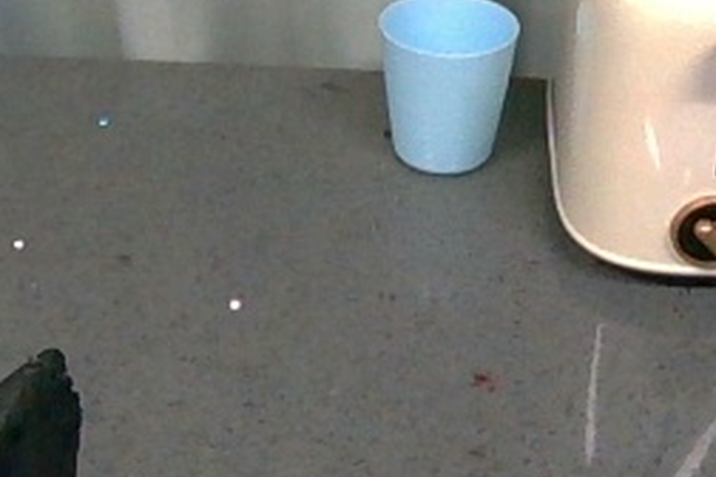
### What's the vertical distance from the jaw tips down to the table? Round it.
27 centimetres.

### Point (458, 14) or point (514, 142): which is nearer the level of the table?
Point (514, 142).

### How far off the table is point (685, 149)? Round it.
8 centimetres.

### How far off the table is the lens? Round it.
34 centimetres.

